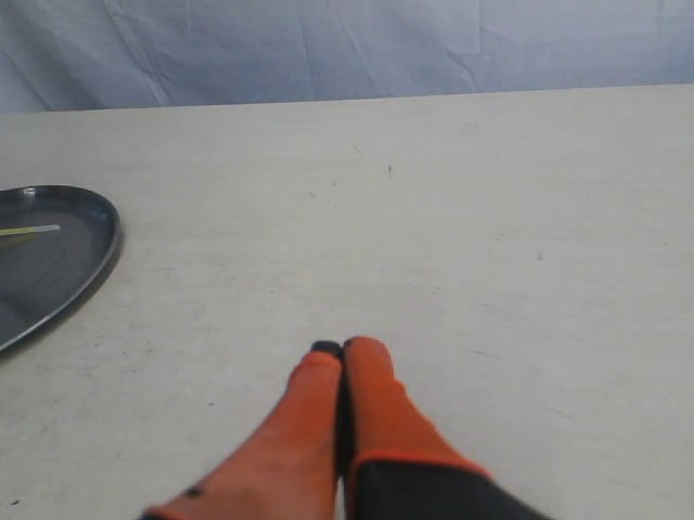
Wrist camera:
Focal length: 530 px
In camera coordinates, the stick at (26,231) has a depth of 500 mm.
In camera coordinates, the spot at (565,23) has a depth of 665 mm.
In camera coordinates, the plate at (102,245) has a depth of 460 mm.
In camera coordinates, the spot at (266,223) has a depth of 466 mm.
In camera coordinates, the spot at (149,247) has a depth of 460 mm.
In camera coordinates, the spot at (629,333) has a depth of 323 mm.
